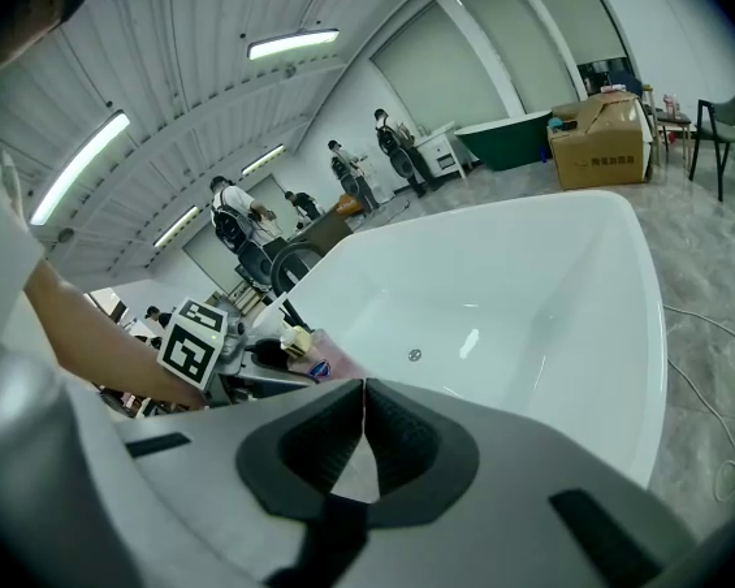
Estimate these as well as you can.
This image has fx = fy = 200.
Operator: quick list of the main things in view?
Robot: bathtubs, people, cardboard box, chair, ceiling lights, marker panels, gripper
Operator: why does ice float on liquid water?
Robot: Ice is less dense than liquid water, so it floats.
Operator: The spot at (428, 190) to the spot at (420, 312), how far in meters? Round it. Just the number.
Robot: 2.7
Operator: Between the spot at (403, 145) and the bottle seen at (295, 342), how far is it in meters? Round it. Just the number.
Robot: 3.3
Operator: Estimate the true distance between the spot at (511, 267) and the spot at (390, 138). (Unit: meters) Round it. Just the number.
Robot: 2.9
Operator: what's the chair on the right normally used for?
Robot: sitting on
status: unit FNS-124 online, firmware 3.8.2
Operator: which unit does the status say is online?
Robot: The unit online is FNS-124.
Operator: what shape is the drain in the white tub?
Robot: The drain is round.
